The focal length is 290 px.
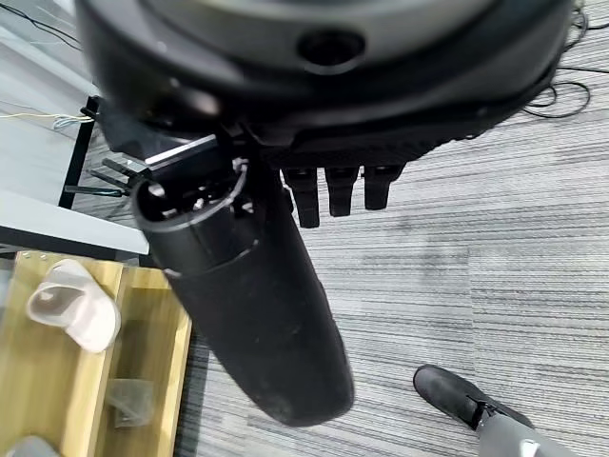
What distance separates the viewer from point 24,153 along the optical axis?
1176mm

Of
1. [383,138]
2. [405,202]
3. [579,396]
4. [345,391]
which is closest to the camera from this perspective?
[383,138]

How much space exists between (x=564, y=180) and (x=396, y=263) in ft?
1.160

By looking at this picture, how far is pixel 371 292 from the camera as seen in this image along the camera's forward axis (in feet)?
2.194

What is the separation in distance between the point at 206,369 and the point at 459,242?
74.4cm

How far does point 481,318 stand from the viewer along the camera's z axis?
56.4 cm

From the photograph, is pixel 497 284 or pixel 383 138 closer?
pixel 383 138

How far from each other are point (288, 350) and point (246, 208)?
0.133 ft

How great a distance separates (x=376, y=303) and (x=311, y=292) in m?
0.616

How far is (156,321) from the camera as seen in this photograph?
826 mm

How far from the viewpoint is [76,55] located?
4.434 ft

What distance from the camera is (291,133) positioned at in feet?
0.181

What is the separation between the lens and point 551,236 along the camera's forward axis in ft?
1.792

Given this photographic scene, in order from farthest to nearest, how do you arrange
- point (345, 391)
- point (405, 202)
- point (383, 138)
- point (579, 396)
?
point (405, 202)
point (579, 396)
point (345, 391)
point (383, 138)

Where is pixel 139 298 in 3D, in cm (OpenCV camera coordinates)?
(-49.9, 18.5, 87.2)

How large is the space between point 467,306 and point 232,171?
640 millimetres

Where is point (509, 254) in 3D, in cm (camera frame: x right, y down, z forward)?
(40.5, 3.4, 56.8)

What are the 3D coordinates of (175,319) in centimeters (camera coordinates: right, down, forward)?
(-35.2, 22.5, 78.9)

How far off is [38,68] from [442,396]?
186.0 centimetres

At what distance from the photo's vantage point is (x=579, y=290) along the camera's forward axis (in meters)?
0.510

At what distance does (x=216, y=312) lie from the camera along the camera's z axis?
0.226 ft

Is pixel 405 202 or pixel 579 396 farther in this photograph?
pixel 405 202
